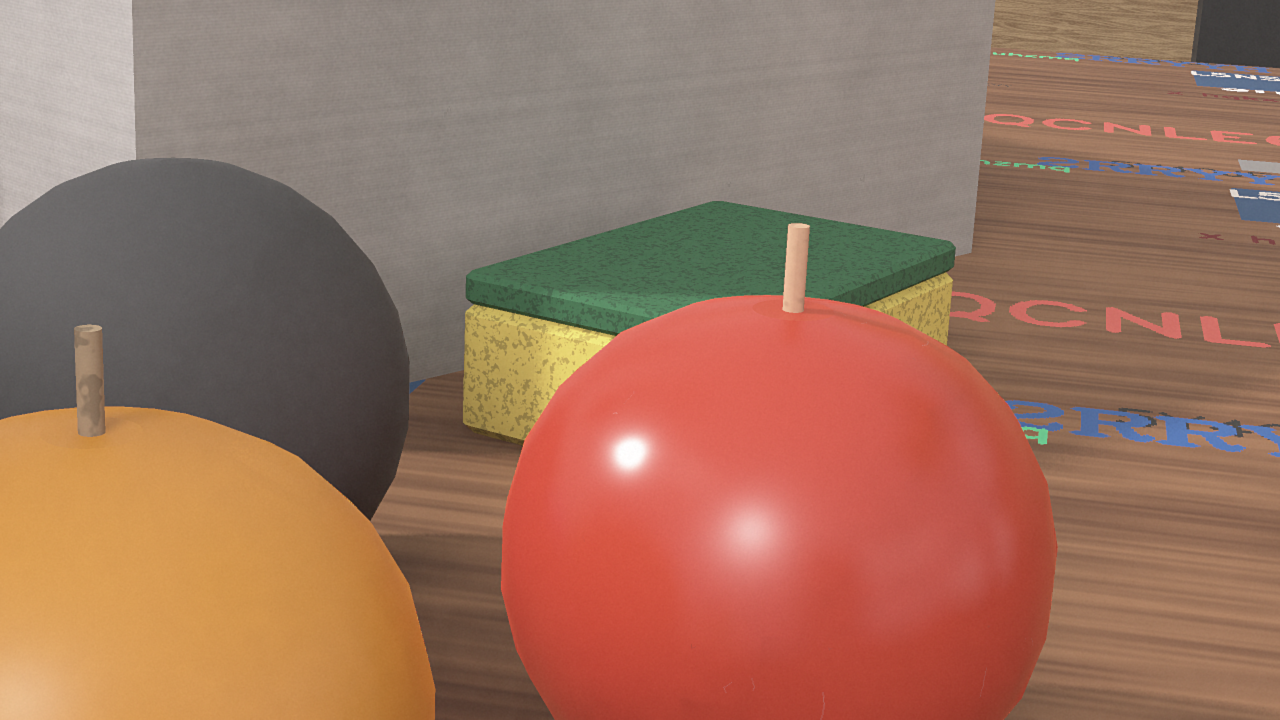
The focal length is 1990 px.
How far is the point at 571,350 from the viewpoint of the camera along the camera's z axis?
14.11 inches

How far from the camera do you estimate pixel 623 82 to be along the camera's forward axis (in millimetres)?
431

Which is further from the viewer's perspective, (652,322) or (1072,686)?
(1072,686)

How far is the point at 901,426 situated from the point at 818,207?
0.28m

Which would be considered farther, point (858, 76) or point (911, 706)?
point (858, 76)

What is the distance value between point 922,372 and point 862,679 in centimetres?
3.6

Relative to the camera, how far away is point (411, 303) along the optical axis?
402 millimetres

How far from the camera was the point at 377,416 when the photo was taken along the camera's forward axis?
273 mm

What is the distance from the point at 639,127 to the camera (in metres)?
0.44

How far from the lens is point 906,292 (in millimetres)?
397

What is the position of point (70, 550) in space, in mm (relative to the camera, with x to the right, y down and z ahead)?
(-49, 16, 170)

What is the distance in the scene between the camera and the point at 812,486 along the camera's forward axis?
0.693 ft

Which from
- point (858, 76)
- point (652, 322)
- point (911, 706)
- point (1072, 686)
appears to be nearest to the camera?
point (911, 706)

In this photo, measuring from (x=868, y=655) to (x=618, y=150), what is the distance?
239 mm

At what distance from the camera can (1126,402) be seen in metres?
0.42

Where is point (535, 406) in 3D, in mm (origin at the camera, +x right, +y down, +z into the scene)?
(-19, 9, 366)

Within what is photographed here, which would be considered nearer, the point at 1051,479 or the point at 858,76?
the point at 1051,479

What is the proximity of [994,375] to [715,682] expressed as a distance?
0.23 metres

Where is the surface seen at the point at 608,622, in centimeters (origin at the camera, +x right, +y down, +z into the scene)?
(-0.3, 2.9, 21.6)

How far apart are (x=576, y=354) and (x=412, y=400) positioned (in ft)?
0.17

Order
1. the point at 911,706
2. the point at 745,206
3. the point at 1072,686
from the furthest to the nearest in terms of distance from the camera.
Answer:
the point at 745,206 → the point at 1072,686 → the point at 911,706

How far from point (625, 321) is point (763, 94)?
0.13 metres

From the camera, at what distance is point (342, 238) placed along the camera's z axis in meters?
0.28
